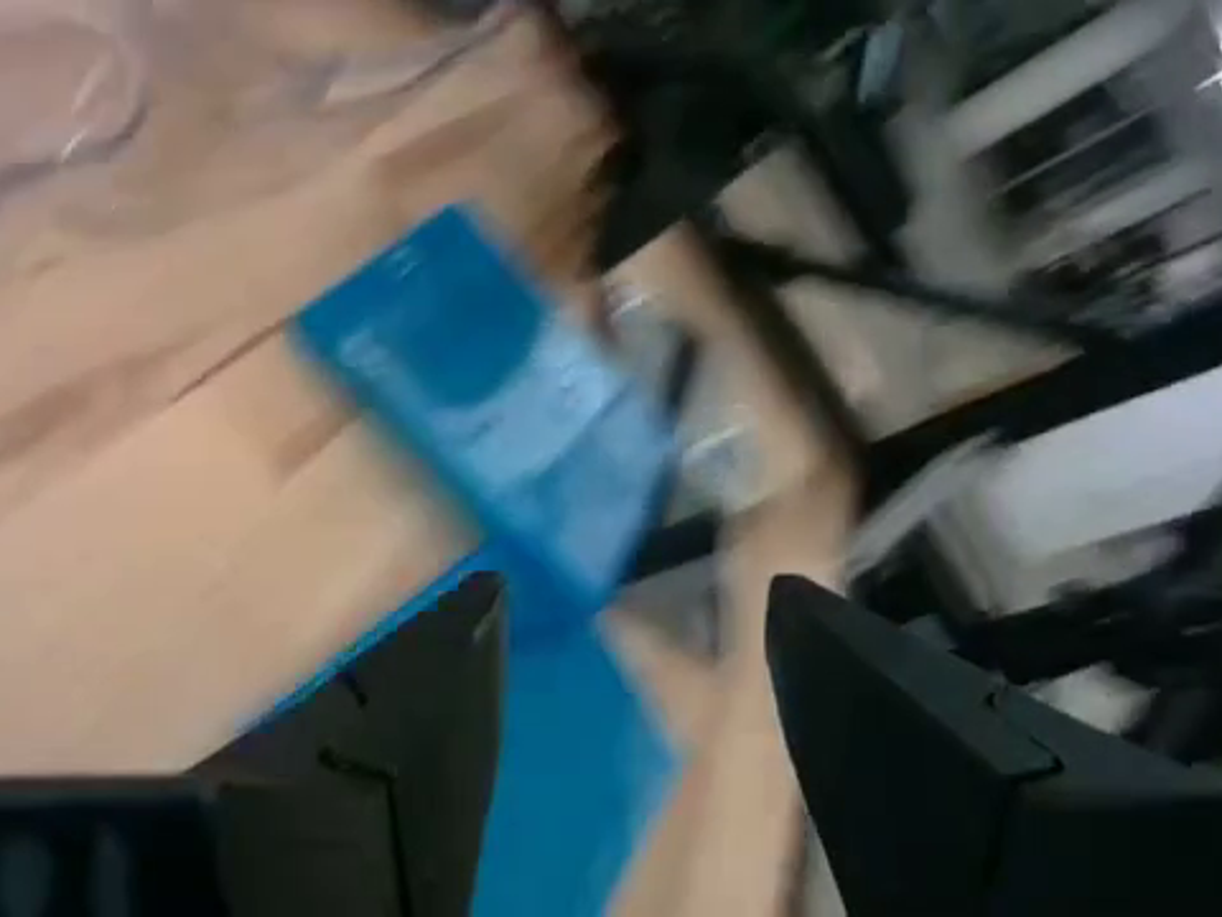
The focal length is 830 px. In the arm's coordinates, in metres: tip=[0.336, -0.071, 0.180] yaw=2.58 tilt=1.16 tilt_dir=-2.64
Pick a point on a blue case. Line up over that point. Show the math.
Blue case: pixel (512, 421)
Spot straight below the gripper: (66, 807)
Offset right in the picture ≈ 0.132 m
Offset up in the picture ≈ 0.186 m
Picture right, in the arm's axes = (cos(yaw), sin(yaw)) = (cos(2.58), sin(2.58)) = (-0.846, 0.533)
Picture up, in the arm's axes = (-sin(yaw), cos(yaw)) = (-0.533, -0.846)
Move = offset right * picture right + offset up * picture up = 0.132 * (-0.846, 0.533) + 0.186 * (-0.533, -0.846) = (-0.211, -0.087) m
New position = tip + move = (0.336, -0.071) + (-0.211, -0.087) = (0.125, -0.158) m
Length of the move = sqrt((-0.211)^2 + (-0.087)^2) = 0.228 m
Already lined up (within 0.02 m)? 0.228 >= 0.02, so no
